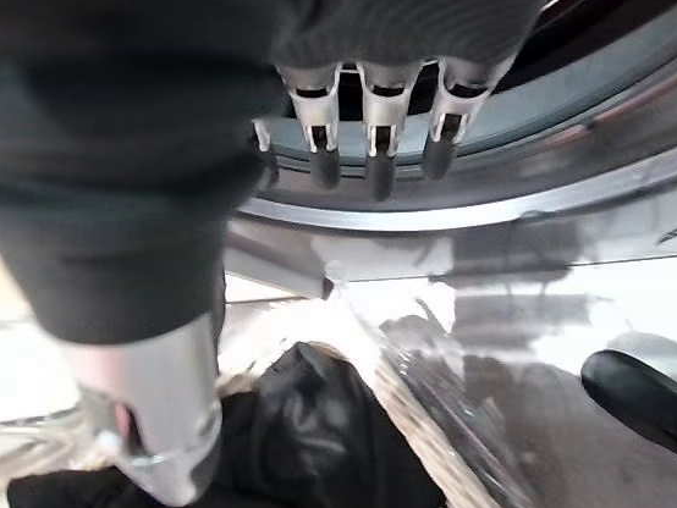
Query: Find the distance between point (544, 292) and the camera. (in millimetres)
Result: 544 millimetres
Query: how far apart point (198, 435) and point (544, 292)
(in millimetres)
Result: 564 millimetres
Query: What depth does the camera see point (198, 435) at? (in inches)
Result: 3.0 inches
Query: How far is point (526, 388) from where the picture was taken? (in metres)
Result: 0.542 metres
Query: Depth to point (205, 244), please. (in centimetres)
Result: 6.3 centimetres
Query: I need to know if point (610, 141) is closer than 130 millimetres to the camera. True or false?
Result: False
